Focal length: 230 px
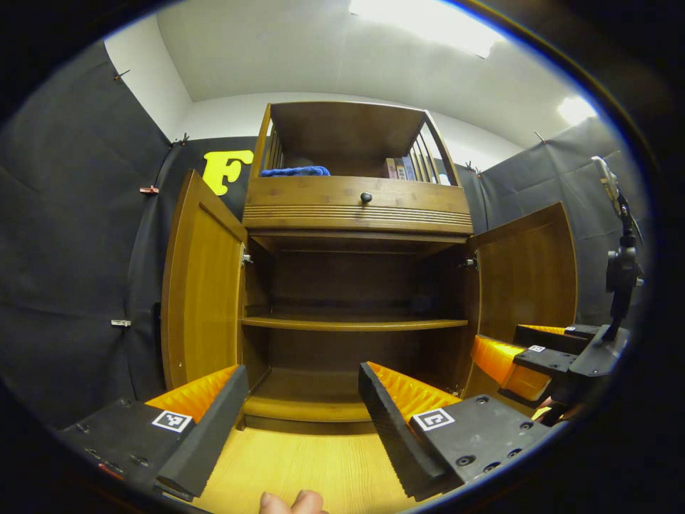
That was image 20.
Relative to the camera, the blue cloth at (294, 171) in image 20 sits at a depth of 569 mm.
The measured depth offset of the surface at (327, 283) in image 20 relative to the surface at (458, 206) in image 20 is 294 mm.
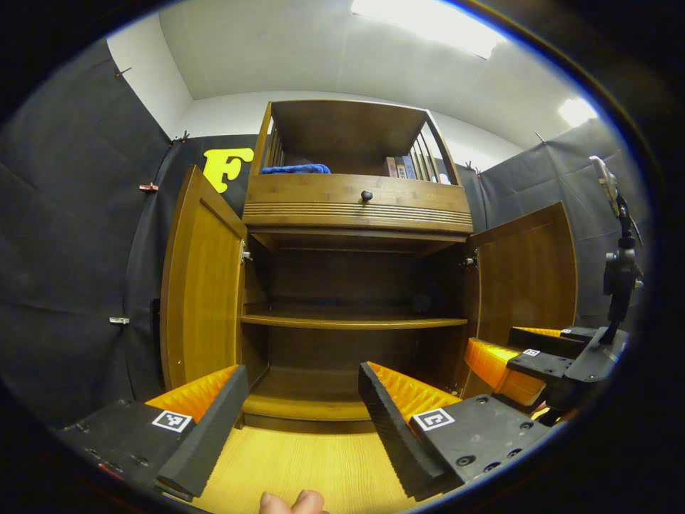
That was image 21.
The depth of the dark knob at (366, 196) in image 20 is 496 mm.
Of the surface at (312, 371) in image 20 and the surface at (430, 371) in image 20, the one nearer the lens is the surface at (430, 371) in image 20.
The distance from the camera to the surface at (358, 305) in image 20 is 829 mm.
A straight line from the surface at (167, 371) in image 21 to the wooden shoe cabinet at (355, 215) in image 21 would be 477 mm long.
